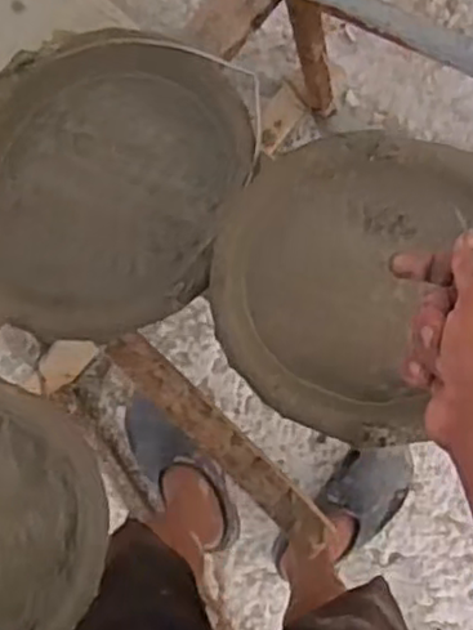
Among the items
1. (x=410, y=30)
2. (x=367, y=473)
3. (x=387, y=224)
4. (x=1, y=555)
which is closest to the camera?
(x=1, y=555)

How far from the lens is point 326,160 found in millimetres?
664

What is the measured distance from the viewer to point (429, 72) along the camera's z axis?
1331mm

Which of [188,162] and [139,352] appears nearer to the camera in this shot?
[188,162]

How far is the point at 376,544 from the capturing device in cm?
131.4

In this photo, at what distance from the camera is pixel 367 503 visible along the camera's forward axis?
1.24m

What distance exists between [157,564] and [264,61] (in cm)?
87.8

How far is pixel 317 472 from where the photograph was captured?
1.32 metres

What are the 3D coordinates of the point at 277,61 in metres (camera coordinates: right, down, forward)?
(0.069, -0.427, 1.382)

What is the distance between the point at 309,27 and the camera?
0.96 meters

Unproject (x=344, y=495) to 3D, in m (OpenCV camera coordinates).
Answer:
(0.161, 0.267, 1.240)

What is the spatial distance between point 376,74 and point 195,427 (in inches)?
30.37

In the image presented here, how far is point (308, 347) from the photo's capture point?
2.254 feet

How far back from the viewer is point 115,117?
0.73 meters

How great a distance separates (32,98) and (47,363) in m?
0.66

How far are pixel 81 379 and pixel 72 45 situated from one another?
74.6 centimetres

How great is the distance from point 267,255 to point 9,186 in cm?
23.7

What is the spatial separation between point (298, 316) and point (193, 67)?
23.1 centimetres

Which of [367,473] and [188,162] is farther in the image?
[367,473]

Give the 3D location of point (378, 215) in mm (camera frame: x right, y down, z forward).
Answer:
(116, -81, 672)

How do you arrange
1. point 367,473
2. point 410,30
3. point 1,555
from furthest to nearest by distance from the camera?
point 367,473 > point 410,30 > point 1,555

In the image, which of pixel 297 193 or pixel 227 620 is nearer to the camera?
pixel 297 193

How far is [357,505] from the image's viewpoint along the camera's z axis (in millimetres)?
1231
